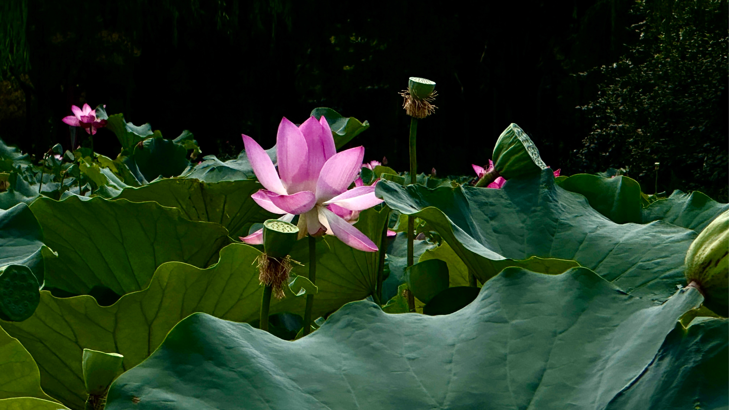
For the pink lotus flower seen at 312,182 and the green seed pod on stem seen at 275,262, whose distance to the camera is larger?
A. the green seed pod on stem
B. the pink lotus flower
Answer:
B.
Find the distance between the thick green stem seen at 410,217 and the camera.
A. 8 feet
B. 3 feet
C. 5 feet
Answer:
C.
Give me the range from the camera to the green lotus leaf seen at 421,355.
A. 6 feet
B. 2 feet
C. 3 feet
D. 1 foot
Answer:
C.
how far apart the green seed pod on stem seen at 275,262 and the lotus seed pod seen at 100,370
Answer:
1 foot
